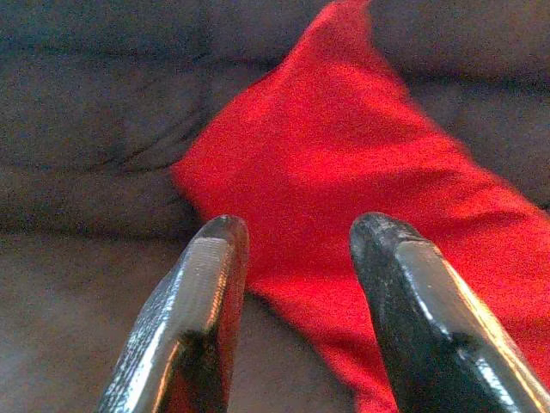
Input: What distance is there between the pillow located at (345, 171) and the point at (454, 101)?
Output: 241 mm
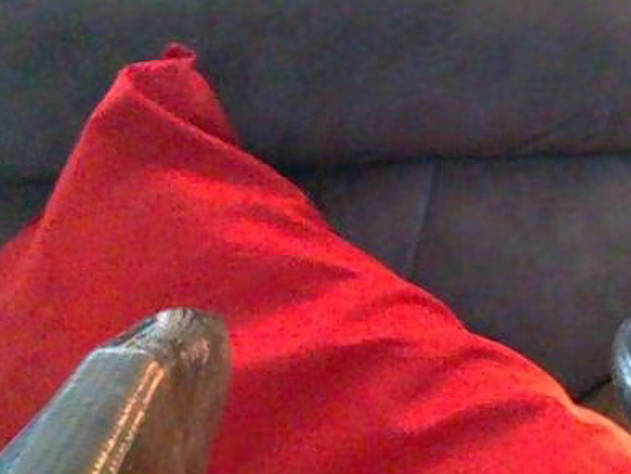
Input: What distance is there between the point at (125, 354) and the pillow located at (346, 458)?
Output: 370 mm
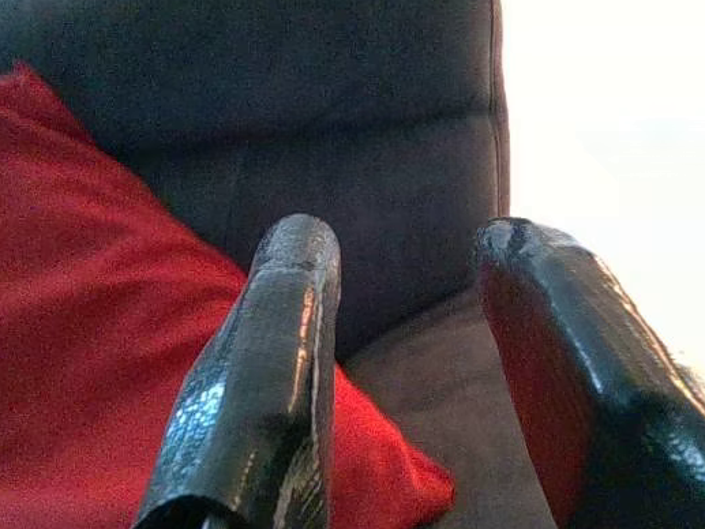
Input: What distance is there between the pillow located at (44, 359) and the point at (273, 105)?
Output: 312 mm
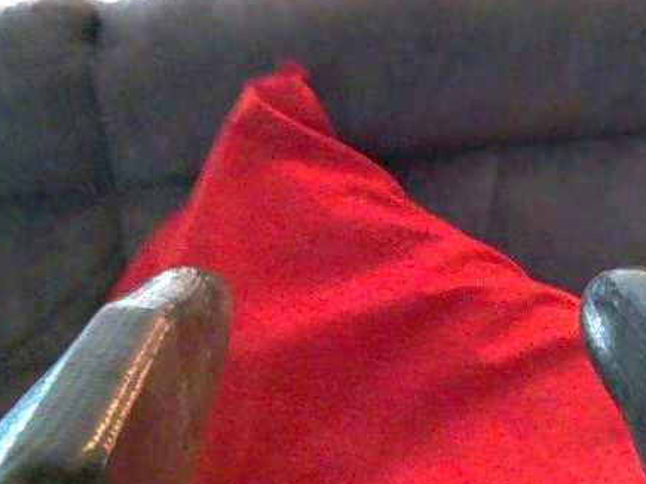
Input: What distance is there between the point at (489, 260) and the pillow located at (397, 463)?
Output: 188 mm
